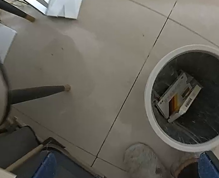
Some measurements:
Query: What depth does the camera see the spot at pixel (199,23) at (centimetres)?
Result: ~69cm
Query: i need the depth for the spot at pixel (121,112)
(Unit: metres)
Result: ~0.74m
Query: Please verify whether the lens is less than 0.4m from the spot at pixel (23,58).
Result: No
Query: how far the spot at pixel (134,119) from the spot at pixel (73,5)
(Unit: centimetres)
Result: ~51cm
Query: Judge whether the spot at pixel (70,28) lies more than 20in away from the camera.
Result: Yes
